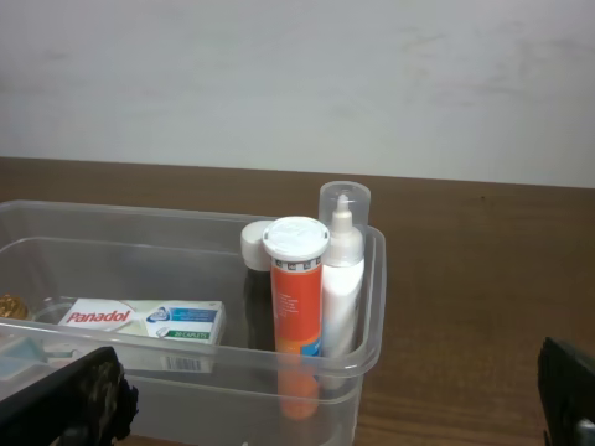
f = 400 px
depth of the tub at 373,291
[A] 234 mm
[B] 145 mm
Answer:
A
Distance from the box at 145,321 to the orange tube at 295,304?
[A] 150 mm
[B] 90 mm
Answer:
A
From where this photo was taken, how far away is the box at 145,321?
[A] 209 mm
[B] 307 mm
Answer:
B
Could you estimate how far the pale wall at 294,87 is from the camera?
[A] 587 mm
[B] 394 mm
[C] 264 mm
Answer:
A
Can you tell how far the point at 409,357 is from the camera?
[A] 584 mm
[B] 313 mm
Answer:
B
Camera-to-point at 404,311 range?
[A] 357 mm
[B] 196 mm
[C] 107 mm
Answer:
A
Is the orange tube at 295,304 less than 100 mm out from the lens?
[A] Yes
[B] No
Answer:
B
